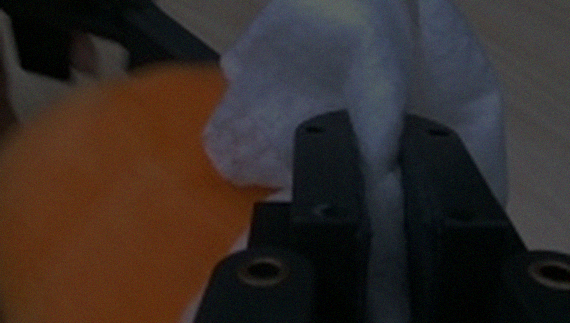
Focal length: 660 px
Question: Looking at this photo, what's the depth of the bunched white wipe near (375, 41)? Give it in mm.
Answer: ~97 millimetres

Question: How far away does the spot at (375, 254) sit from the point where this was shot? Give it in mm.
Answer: ~90 millimetres

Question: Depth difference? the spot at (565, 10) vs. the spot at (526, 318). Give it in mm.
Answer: ~244 millimetres

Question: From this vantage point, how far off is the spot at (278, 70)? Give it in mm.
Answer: ~109 millimetres

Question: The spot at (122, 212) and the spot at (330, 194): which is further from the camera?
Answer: the spot at (122, 212)

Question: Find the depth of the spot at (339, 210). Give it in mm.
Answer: ~76 millimetres

